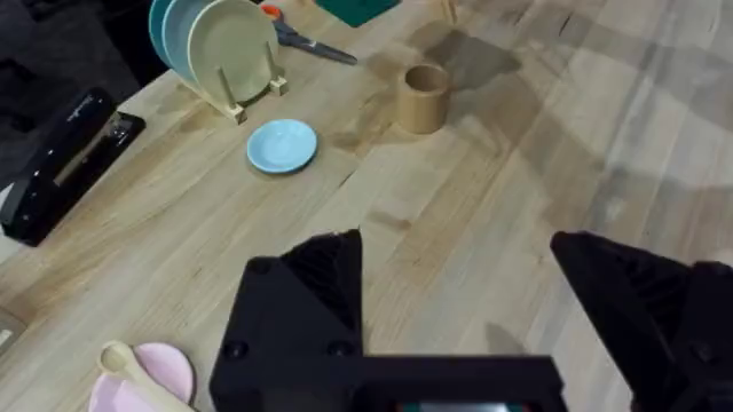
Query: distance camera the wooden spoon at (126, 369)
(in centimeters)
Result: 33.4 cm.
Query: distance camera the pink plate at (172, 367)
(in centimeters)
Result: 34.1 cm.
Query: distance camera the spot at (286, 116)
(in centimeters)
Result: 51.2 cm.
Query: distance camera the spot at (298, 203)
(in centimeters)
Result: 43.9 cm.
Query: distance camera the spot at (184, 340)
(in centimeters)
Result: 36.3 cm.
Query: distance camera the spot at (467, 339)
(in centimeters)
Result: 35.5 cm.
